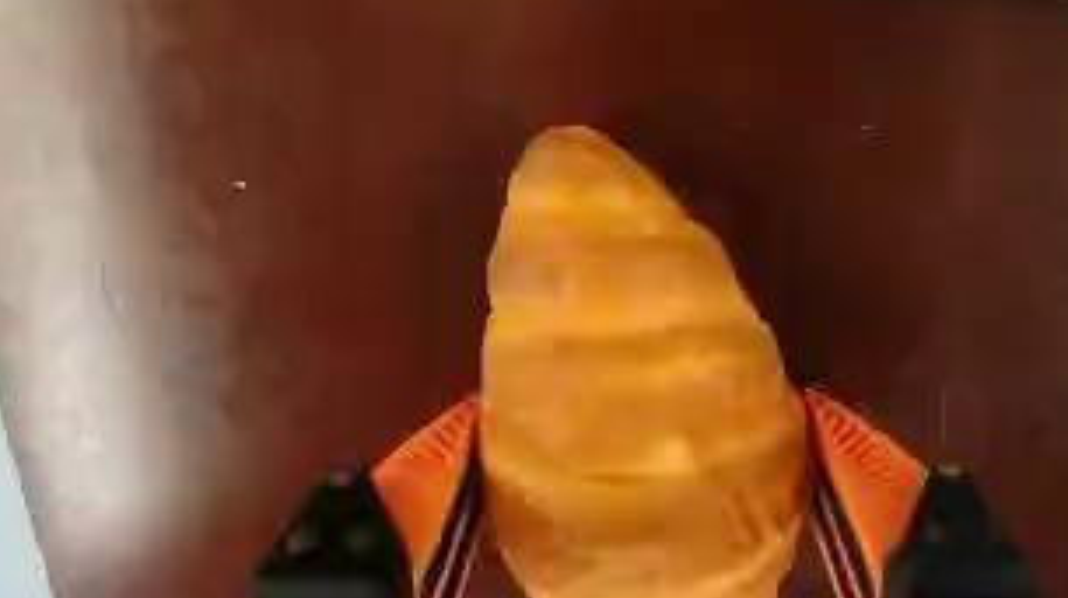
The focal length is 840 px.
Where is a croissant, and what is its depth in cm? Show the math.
Location: (635, 417)
Edges: (481, 442), (803, 442)
Span in pixels = 803 - 481 = 322 px
Physical span ≈ 6.0 cm
Depth = focal length * physical span / span in pixels = 840 * 6.0 / 322 = 15.7 cm
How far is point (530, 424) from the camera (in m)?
0.15
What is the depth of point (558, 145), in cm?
15.5
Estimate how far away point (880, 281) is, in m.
0.18
